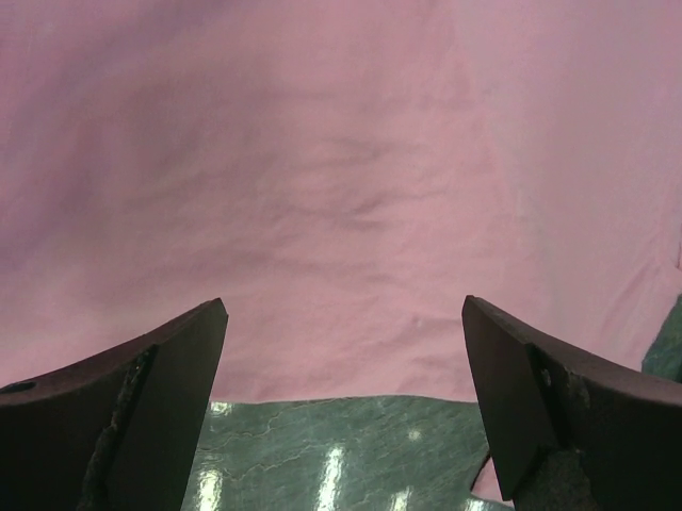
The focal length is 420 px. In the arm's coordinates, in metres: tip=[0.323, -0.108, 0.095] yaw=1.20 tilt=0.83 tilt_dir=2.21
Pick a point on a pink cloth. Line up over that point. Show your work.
Pink cloth: at (337, 167)
Where the gripper would land: (266, 266)
Offset right in the image ≈ 0.040 m
Offset up in the image ≈ 0.050 m
Image right, in the arm's axes = (cos(yaw), sin(yaw)) = (cos(1.20), sin(1.20)) = (0.362, 0.932)
Image up, in the arm's axes = (-sin(yaw), cos(yaw)) = (-0.932, 0.362)
Move = offset right × image right + offset up × image up = 0.040 × (0.362, 0.932) + 0.050 × (-0.932, 0.362) = (-0.032, 0.055) m
Goal = tip + move = (0.323, -0.108) + (-0.032, 0.055) = (0.291, -0.053) m
Distance to move = √((-0.032)² + 0.055²) = 0.064 m
Lined up before moving (within 0.02 m)? 0.064 ≥ 0.02, so no
